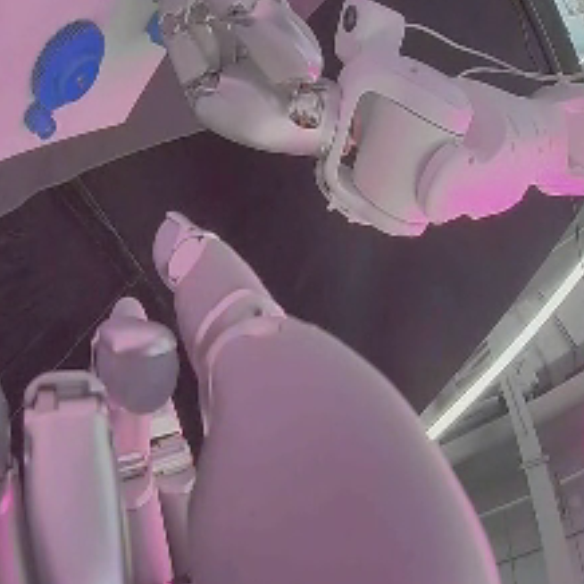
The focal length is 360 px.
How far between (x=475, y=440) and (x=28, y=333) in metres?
3.26

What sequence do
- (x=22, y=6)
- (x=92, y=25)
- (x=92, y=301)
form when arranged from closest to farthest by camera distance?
(x=22, y=6) < (x=92, y=25) < (x=92, y=301)

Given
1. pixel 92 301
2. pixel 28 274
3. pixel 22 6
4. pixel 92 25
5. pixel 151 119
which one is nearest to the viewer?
pixel 22 6

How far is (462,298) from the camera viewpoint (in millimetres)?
1266

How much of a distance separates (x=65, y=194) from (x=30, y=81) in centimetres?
69.2

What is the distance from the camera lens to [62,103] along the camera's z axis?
0.23m

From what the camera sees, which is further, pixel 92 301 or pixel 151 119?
pixel 92 301

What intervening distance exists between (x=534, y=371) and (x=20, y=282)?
3.72 metres

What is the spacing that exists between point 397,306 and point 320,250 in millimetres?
324

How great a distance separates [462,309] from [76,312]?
1.26 metres

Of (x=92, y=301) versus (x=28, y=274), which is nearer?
(x=28, y=274)

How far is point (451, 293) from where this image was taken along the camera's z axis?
1250 mm

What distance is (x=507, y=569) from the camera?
217.3 centimetres

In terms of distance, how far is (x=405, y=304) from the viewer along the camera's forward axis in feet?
4.03

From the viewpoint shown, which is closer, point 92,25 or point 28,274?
point 92,25

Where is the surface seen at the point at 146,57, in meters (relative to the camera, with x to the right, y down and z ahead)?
(-0.143, -0.202, 0.334)

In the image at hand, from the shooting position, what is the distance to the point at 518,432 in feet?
7.59

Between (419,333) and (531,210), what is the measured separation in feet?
1.99

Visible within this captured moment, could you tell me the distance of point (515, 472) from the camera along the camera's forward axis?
2.37 metres

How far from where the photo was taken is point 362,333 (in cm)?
123.0

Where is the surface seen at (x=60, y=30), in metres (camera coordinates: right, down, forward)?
(-0.151, -0.153, 0.197)

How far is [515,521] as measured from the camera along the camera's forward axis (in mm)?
2224

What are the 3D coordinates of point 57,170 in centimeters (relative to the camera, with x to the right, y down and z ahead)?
(-25.3, -11.8, 34.1)
